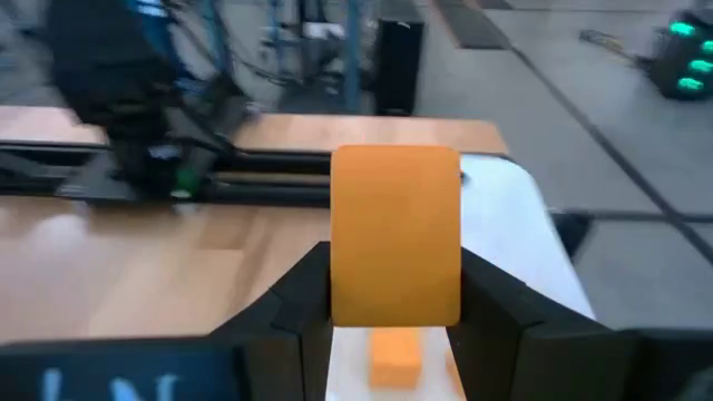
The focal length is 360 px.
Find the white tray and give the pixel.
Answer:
(502,245)

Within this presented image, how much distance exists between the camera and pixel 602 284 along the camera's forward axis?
1.271 m

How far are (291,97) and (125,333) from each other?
5.837 feet

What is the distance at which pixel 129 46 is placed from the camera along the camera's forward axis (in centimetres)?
27.1

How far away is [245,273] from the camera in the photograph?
303mm

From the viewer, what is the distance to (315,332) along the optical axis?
69mm

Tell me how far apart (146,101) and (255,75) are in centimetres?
195.9

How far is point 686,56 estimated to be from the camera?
2315mm

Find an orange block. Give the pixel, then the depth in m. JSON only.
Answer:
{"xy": [397, 233], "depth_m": 0.087}

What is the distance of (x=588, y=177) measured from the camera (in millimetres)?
1731

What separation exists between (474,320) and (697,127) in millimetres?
2949

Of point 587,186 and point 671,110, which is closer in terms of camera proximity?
point 587,186

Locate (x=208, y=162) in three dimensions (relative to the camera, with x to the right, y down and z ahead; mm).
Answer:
(-155, -41, 379)

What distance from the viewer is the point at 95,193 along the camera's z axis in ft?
1.107

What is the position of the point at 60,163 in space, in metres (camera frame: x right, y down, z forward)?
(-0.335, -0.042, 0.403)

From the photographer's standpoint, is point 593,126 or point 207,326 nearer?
point 207,326

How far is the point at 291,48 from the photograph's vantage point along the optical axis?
2099 mm

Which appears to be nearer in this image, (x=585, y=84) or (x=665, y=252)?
(x=665, y=252)

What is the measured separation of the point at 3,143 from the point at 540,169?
190.6 cm
